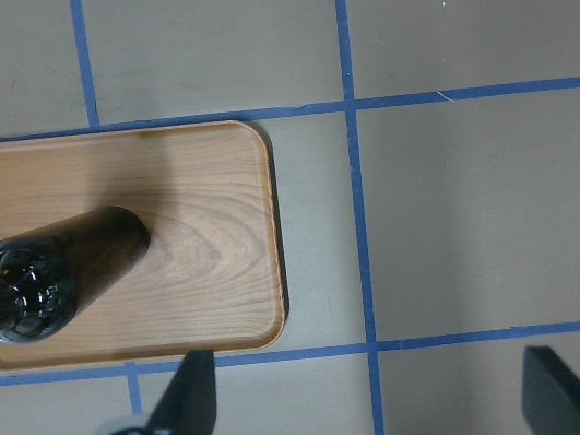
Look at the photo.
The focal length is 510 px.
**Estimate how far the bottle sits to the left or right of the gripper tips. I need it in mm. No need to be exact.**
190 mm left.

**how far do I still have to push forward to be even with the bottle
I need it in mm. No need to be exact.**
155 mm.

